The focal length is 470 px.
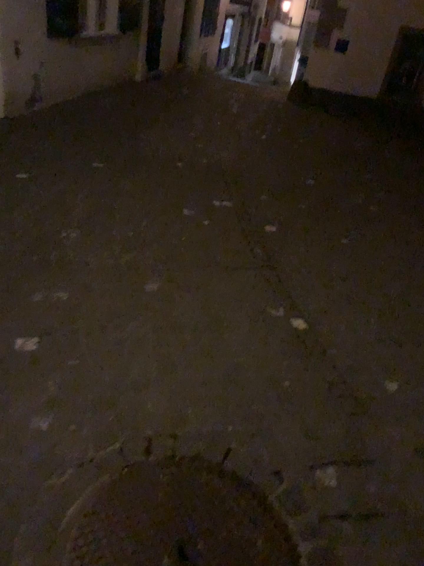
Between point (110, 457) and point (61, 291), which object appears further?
point (61, 291)

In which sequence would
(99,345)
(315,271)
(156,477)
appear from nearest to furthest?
(156,477) < (99,345) < (315,271)

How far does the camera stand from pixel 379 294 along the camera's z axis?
319cm

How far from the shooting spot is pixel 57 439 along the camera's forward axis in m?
1.71

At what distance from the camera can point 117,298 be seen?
270 cm

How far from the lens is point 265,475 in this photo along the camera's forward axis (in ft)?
5.64

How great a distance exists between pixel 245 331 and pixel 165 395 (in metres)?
0.71

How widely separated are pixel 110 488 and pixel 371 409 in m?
1.25

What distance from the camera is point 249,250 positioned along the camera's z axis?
363cm

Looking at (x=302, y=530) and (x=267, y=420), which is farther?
(x=267, y=420)

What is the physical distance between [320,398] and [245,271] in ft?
4.17

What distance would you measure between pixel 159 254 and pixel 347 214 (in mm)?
2176

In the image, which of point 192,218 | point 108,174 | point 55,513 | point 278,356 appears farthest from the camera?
point 108,174

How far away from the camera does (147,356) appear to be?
2262mm

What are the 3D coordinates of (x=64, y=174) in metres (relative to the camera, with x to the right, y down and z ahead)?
(-1.37, -0.95, 4.34)

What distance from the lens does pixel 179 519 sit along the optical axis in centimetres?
149

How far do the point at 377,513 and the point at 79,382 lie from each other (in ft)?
4.16

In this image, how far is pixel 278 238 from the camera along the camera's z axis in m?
3.89

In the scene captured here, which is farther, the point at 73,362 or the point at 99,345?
the point at 99,345

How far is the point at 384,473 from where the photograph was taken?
71.6 inches

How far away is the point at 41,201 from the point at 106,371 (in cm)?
214

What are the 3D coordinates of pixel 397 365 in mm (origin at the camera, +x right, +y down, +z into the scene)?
(1002, 472, 2516)

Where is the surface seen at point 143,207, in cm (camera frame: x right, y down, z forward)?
(-58, -59, 402)
